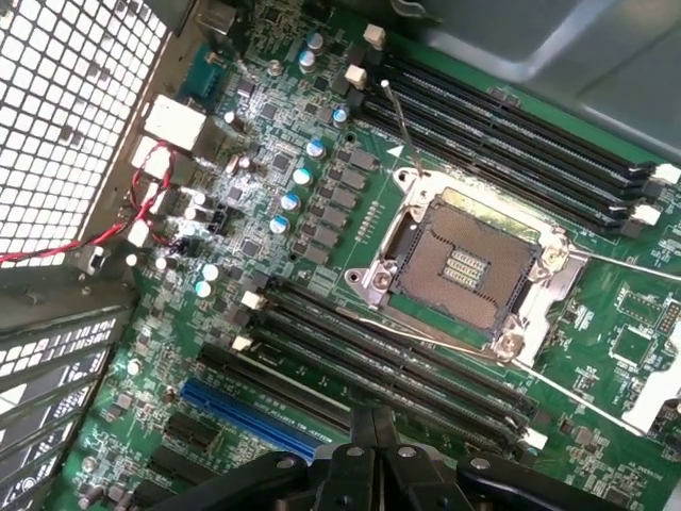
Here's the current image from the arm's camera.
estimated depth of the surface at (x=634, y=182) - 0.20 meters
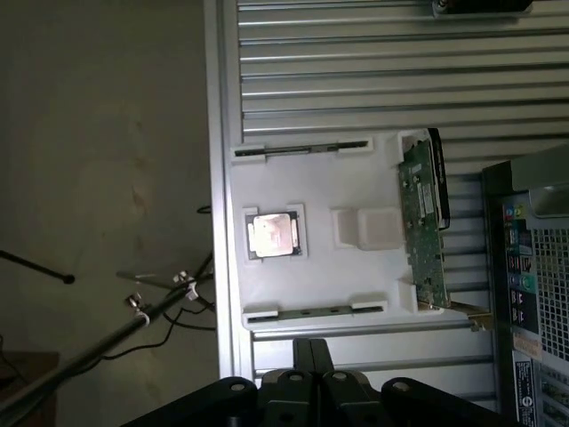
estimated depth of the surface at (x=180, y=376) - 1.21 meters
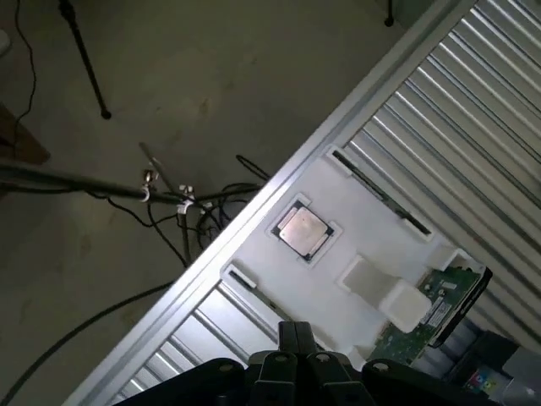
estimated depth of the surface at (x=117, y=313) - 1.20 meters
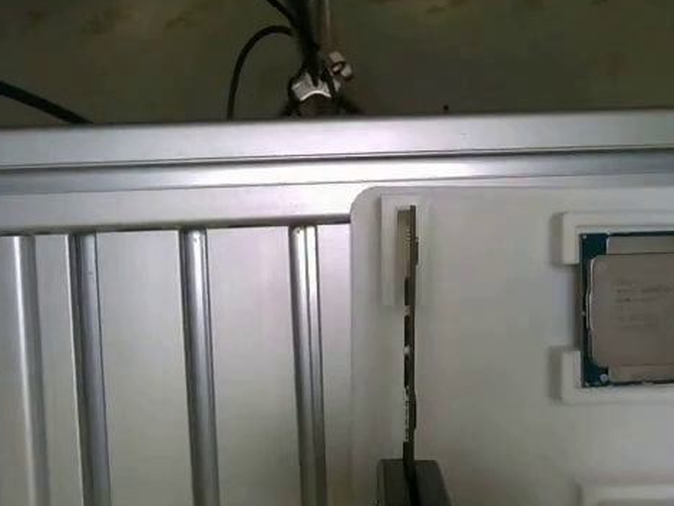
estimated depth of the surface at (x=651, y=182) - 0.20 meters
